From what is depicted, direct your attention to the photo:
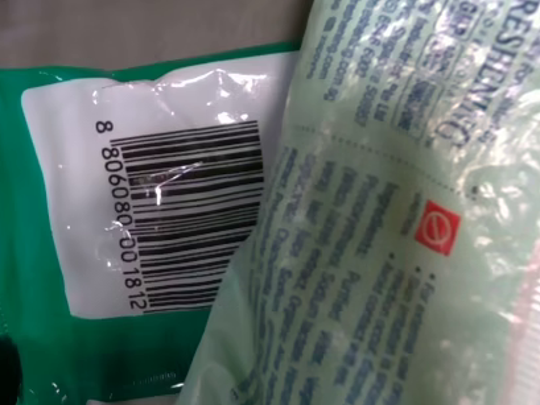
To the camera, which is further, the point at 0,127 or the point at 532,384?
the point at 0,127

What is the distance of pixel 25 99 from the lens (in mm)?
122

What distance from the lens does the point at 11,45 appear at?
0.12m

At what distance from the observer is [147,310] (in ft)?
0.43

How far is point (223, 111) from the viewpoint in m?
0.12

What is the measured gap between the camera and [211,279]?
131 mm

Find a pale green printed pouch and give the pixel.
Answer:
(450, 238)

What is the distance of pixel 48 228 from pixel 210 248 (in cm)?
5.0

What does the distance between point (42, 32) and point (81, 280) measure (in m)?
0.07

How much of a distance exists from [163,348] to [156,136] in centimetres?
6.7

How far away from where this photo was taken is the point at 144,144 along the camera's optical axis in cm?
12.5

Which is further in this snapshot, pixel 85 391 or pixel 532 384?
pixel 85 391

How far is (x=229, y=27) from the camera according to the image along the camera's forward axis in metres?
0.12

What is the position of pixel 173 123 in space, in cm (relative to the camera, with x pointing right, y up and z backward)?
(-2.8, 2.3, -12.5)

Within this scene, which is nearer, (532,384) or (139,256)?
(532,384)

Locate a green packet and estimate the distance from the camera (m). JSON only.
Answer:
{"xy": [1, 238], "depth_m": 0.126}

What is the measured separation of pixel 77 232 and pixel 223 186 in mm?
47

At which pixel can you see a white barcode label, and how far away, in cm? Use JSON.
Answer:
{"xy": [159, 199], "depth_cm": 12.7}

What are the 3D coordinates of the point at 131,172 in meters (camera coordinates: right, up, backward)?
(-0.041, 0.009, -0.125)

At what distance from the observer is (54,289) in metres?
0.13
